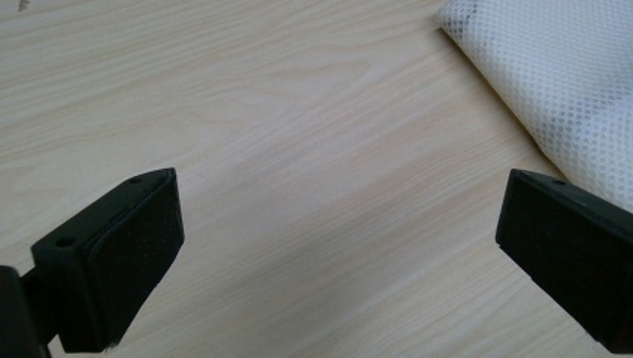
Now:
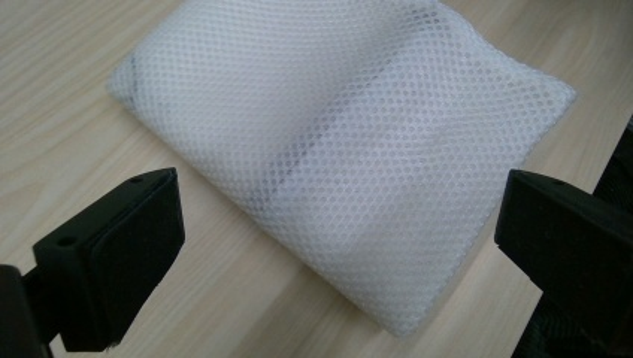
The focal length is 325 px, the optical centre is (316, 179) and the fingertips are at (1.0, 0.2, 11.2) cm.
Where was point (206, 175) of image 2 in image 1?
[504, 97]
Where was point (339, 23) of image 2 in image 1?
out of view
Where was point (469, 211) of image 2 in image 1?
out of view
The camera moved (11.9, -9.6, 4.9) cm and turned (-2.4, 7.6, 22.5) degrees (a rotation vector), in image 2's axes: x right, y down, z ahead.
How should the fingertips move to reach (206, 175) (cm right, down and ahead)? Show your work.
Same point in image 1: (504, 97)
Lens distortion: small
With the camera's turn undone = (504, 97) rotated by (2.4, -7.6, -22.5) degrees = (408, 33)
Parallax in x = 408 - 206 = 202 px
Pixels from centre = 408 - 316 = 92 px
Depth = (focal length × move right - pixels from centre × move ahead) / parallax = (325 × 11.9 - 92 × 4.9) / 202 = (3867.5 - 450.8) / 202 = 3416.7 / 202 = 16.9 cm
Right of the camera = (x - centre x) × depth / focal length = (206 - 316) × 16.9 / 325 = -5.7 cm
Down from the camera = (y - centre y) × depth / focal length = (175 - 179) × 16.9 / 325 = -0.2 cm
Offset = (right, down, depth) - fingertips = (-5.7, -0.2, 16.9) - (1.0, 0.2, 11.2) = (-6.7, -0.4, 5.7) cm
Between the fingers? no
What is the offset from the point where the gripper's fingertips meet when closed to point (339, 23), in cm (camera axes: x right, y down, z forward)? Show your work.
Same point in image 1: out of view, so can't triangulate
Depth ≈ 18.6 cm
Right of the camera = (x - centre x) × depth / focal length = (339 - 316) × 18.6 / 325 = 1.3 cm
Down from the camera = (y - centre y) × depth / focal length = (23 - 179) × 18.6 / 325 = -8.9 cm
Offset = (right, down, depth) - fingertips = (1.3, -8.9, 18.6) - (1.0, 0.2, 11.2) = (0.3, -9.1, 7.4) cm
Between the fingers? no
